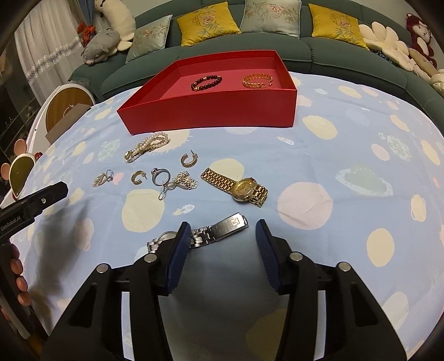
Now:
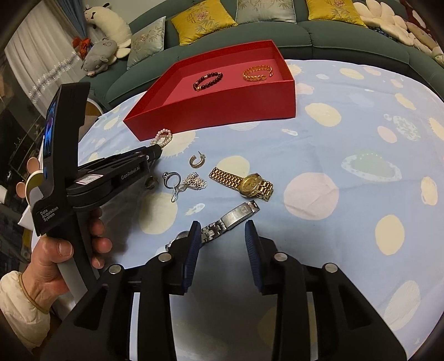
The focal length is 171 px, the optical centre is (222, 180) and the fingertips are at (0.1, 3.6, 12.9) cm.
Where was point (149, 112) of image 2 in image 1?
[144, 104]
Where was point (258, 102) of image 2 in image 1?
[257, 108]
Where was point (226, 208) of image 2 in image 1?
[217, 211]
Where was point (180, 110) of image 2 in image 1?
[176, 108]
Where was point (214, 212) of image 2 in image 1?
[204, 214]
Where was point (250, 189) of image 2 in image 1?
[244, 193]
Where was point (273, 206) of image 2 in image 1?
[266, 213]
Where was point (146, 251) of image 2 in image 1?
[127, 249]
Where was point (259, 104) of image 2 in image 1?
[257, 111]
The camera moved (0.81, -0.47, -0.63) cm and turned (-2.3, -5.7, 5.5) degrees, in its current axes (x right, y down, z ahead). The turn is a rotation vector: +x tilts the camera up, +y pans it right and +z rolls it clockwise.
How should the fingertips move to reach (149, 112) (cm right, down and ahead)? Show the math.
Same point in image 1: (144, 104)
Lens distortion: too large to triangulate
Depth ~ 19.9 cm
Right of the camera ~ -9.7 cm
Down from the camera ~ -9.0 cm
From the fingertips = (right, down, depth) - fingertips = (-9.7, -9.0, 19.9) - (0.1, 3.6, 12.9) = (-9.8, -12.6, 7.0) cm
Between the fingers? no
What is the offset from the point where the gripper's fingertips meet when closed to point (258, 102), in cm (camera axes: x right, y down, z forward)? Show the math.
Same point in image 1: (257, 108)
Lens distortion: too large to triangulate
Depth ~ 17.0 cm
Right of the camera ~ 4.0 cm
Down from the camera ~ -8.5 cm
From the fingertips = (right, down, depth) - fingertips = (4.0, -8.5, 17.0) - (0.1, 3.6, 12.9) = (3.9, -12.1, 4.1) cm
Between the fingers? no
